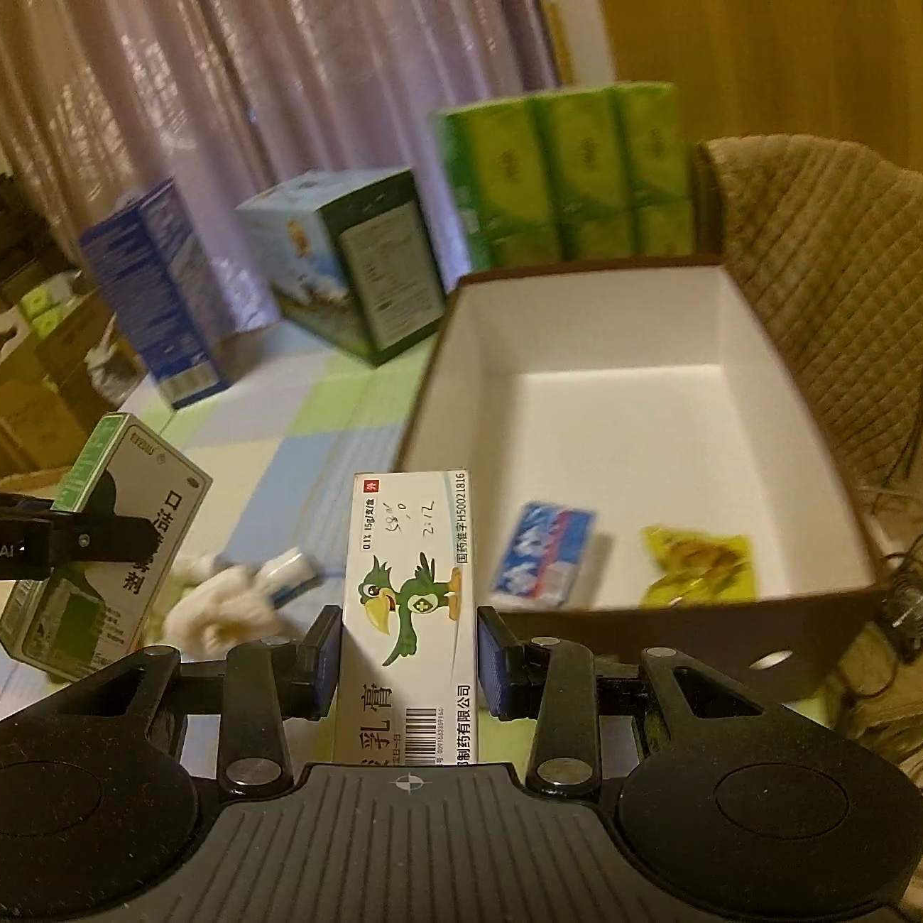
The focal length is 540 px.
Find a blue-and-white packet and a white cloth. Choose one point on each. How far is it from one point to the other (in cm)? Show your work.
Blue-and-white packet: at (545, 554), depth ≈ 33.0 cm
White cloth: at (219, 604), depth ≈ 34.5 cm
Difference across the image ≈ 22.0 cm
Depth difference = 34.5 - 33.0 = 1.5 cm
Straight-line distance = √(difference across the image² + depth difference²) = √(22.0² + 1.5²) = 22.1 cm
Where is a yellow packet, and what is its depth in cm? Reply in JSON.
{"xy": [698, 561], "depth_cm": 30.4}
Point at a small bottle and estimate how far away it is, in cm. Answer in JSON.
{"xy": [290, 572], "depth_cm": 40.0}
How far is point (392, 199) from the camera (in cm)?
51.0
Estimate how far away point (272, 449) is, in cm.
55.6
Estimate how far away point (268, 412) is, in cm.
61.2
